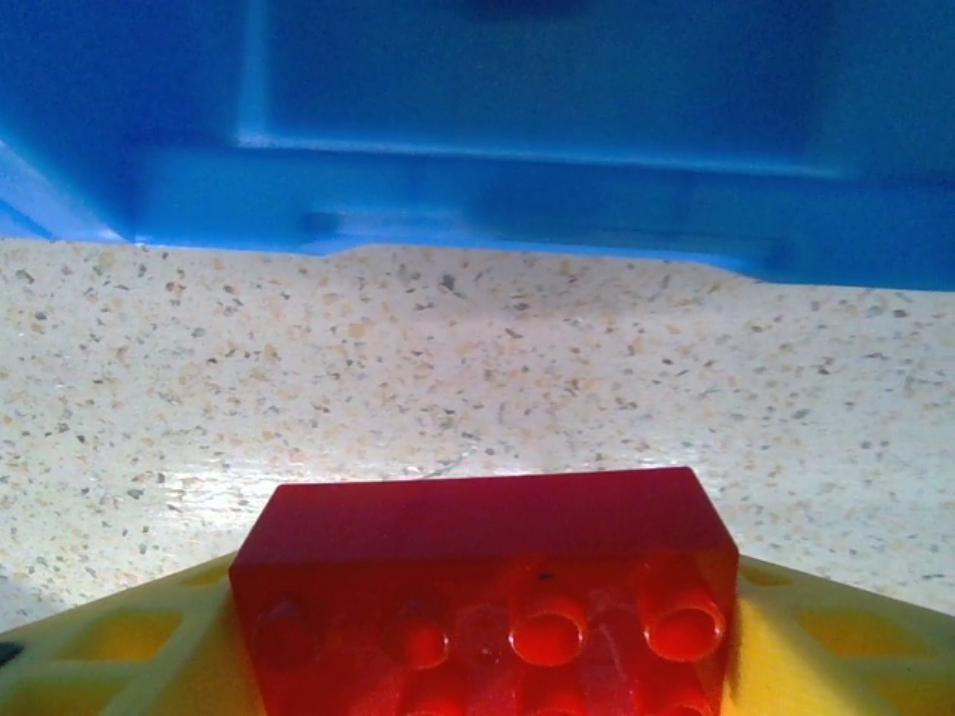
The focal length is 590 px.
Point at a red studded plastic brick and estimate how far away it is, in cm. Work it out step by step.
Location: (545, 595)
Edges: (235, 592), (733, 592)
Apparent size = 733 - 235 = 498 px
Actual size ≈ 6.4 cm
Depth = focal length · actual size / apparent size = 590 · 6.4 / 498 = 7.6 cm
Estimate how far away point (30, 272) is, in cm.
15.0
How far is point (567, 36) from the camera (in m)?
0.127
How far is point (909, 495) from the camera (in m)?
0.160
